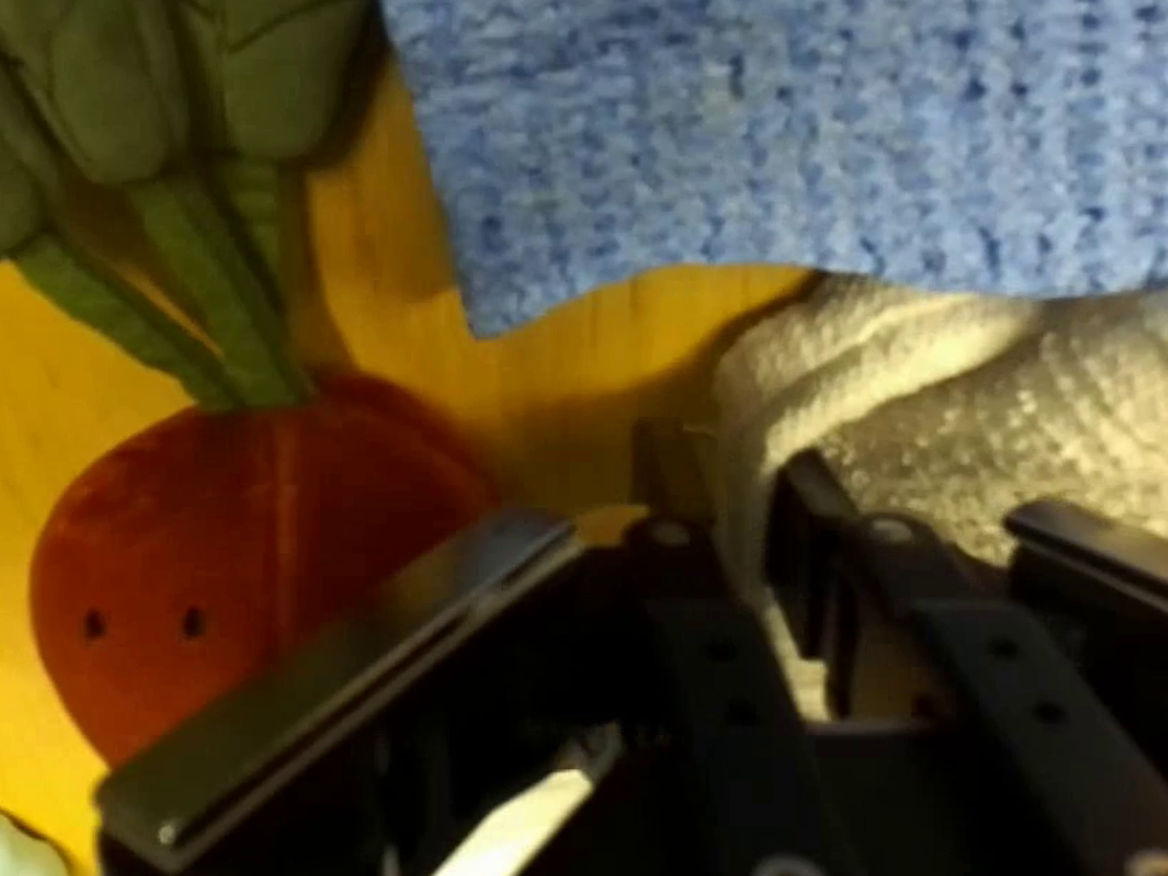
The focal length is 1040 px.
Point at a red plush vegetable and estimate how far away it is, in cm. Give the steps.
Location: (233, 568)
Opposite edges: (41, 657), (420, 404)
Size in the image = √((420 - 41)² + (657 - 404)²) = 456 px
True size ≈ 7.1 cm
Depth = focal length × true size / size in the image = 1040 × 7.1 / 456 = 16.2 cm
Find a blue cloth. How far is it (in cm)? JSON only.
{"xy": [876, 84], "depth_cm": 12.8}
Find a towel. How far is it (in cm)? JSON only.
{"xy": [1087, 440], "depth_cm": 13.9}
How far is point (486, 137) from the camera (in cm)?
13.2
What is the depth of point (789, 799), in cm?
7.4
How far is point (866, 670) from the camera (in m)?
0.114
